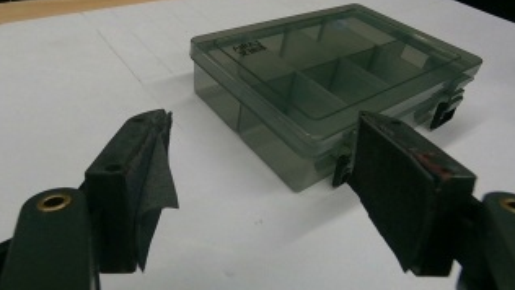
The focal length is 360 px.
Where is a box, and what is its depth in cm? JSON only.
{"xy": [292, 72], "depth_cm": 25.2}
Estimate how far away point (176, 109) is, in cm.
27.4
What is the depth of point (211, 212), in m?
0.203
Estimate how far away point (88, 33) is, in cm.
35.5
